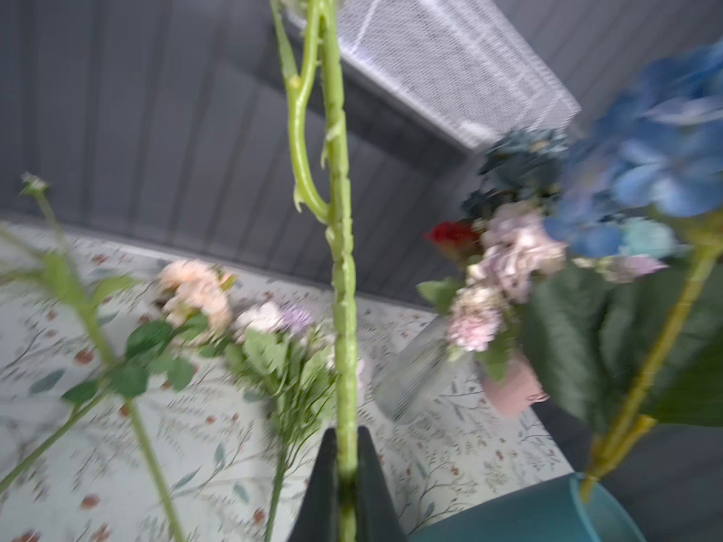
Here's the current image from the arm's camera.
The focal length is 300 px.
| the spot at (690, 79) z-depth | 17.3 centimeters |
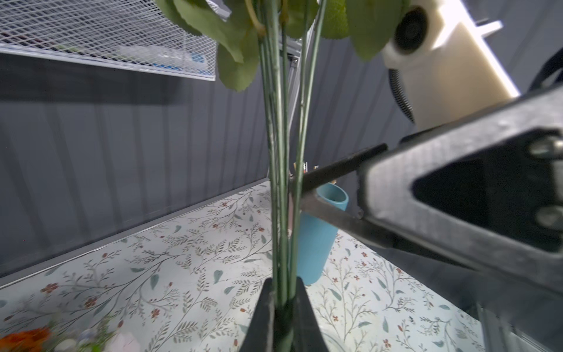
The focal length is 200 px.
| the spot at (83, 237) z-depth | 41.7 centimeters |
